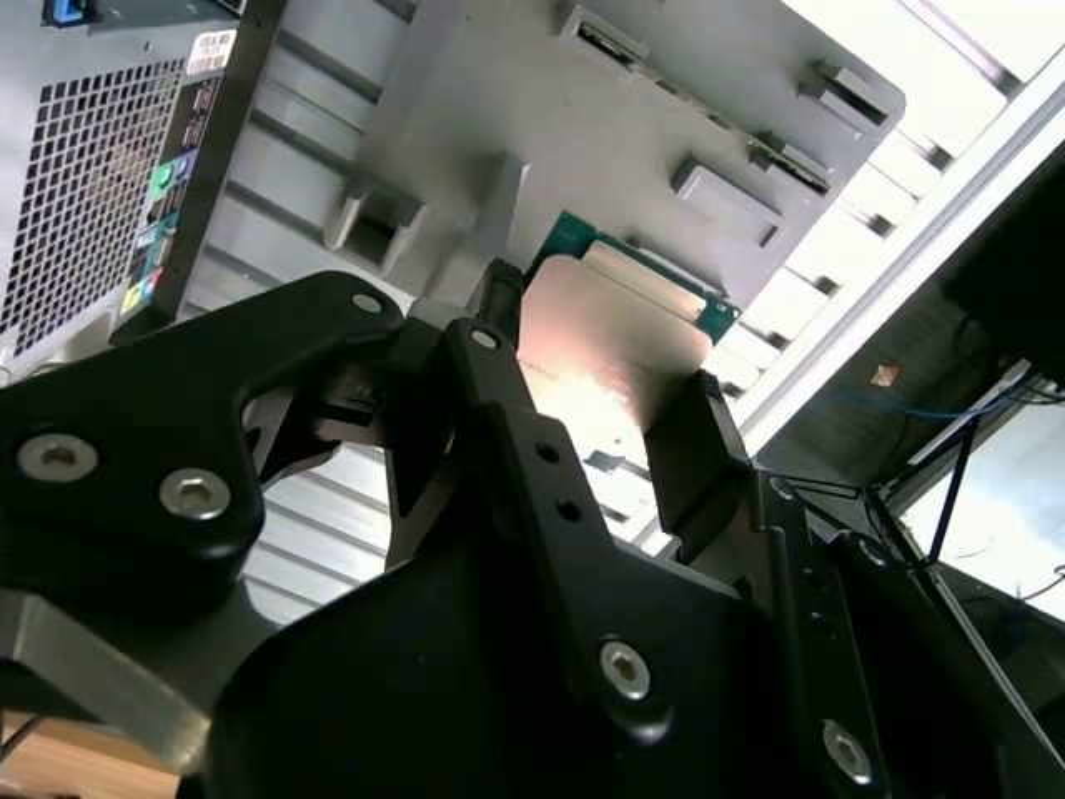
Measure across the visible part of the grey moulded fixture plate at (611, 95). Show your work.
True span ~ 24.9 cm
Edges: (360, 154), (871, 154)
Span in pixels = 871 - 360 = 511 px
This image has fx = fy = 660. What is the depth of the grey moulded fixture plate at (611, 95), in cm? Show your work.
Depth = focal length * true span / span in pixels = 660 * 24.9 / 511 = 32.2 cm
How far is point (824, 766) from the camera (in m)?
0.065
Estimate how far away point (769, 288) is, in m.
0.362
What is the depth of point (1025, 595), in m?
1.513
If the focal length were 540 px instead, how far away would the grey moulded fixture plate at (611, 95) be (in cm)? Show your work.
Depth = focal length * true span / span in pixels = 540 * 24.9 / 511 = 26.3 cm
